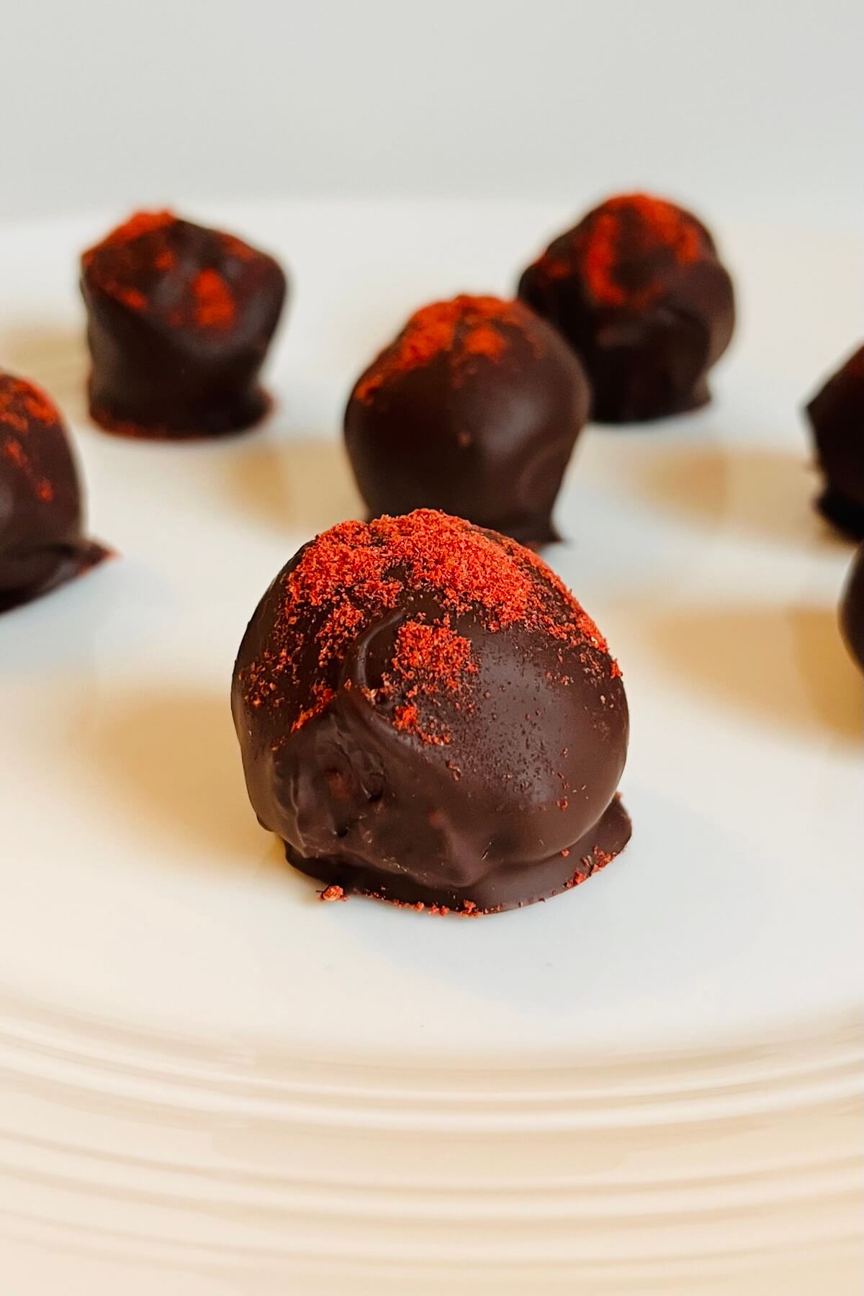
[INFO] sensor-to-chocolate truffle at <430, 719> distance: 17.8 cm.
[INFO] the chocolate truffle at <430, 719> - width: 3.0 cm.
